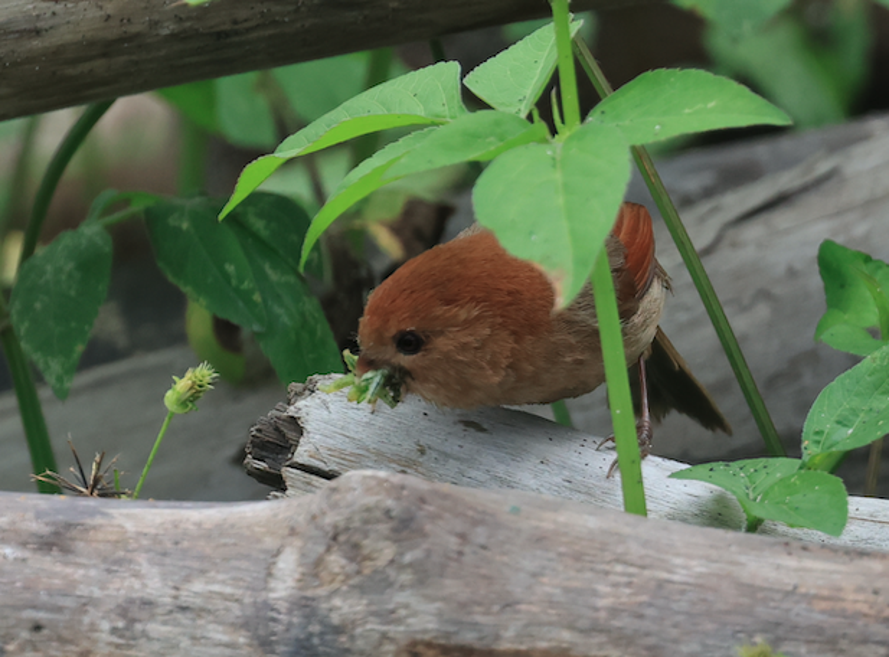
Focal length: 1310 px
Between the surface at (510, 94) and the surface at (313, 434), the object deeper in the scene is the surface at (313, 434).
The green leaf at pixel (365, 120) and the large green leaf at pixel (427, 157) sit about 2.3cm from each other.
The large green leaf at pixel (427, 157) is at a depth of 23.2cm.
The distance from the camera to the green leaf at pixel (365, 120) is 24.9cm.
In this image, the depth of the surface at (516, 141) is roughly 23.5cm.
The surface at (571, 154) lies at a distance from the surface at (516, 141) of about 1.2cm.
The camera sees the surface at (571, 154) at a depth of 22.7cm.
